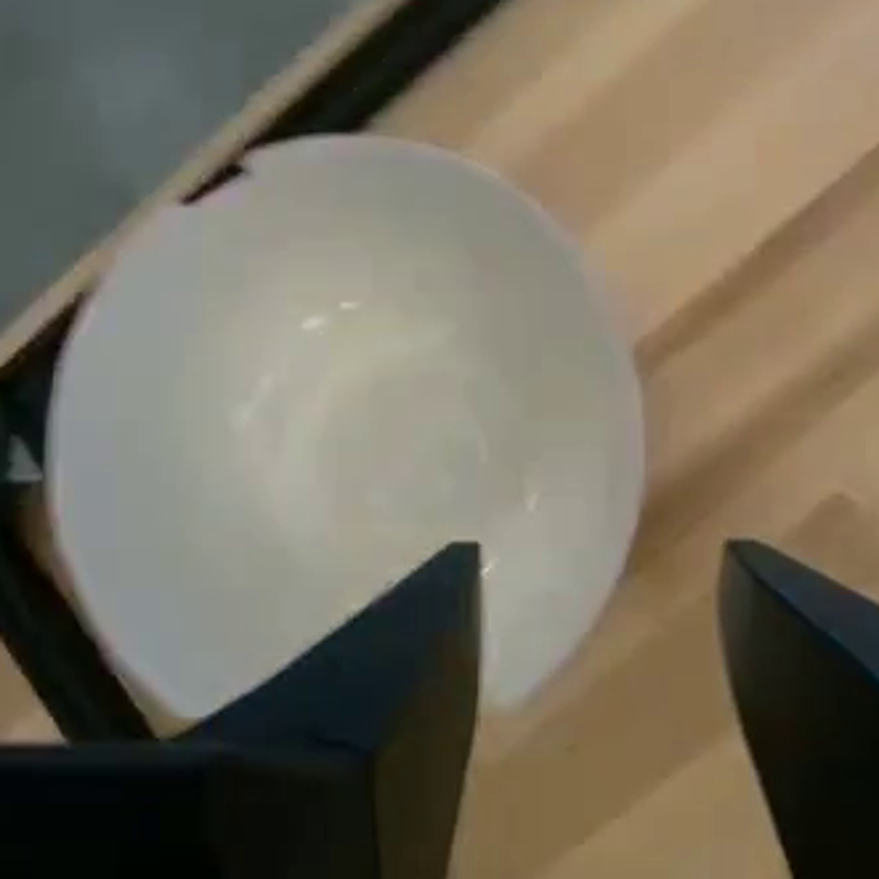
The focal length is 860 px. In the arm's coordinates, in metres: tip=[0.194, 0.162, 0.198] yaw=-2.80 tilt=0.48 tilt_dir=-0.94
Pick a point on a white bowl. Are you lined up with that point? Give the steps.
White bowl: pixel (349, 391)
Where the gripper would land: (619, 556)
Error right in the picture: about -0.102 m
Error up in the picture: about 0.062 m
Picture right, in the arm's axes = (cos(yaw), sin(yaw)) = (cos(-2.80), sin(-2.80)) = (-0.942, -0.335)
Picture up, in the arm's axes = (-sin(yaw), cos(yaw)) = (0.335, -0.942)
Move = error right * picture right + error up * picture up = -0.102 * (-0.942, -0.335) + 0.062 * (0.335, -0.942) = (0.117, -0.024) m
Target = tip + move = (0.194, 0.162) + (0.117, -0.024) = (0.311, 0.138) m
Length of the move = sqrt(0.117^2 + (-0.024)^2) = 0.119 m
Lined up (within 0.02 m)? 0.119 >= 0.02, so no
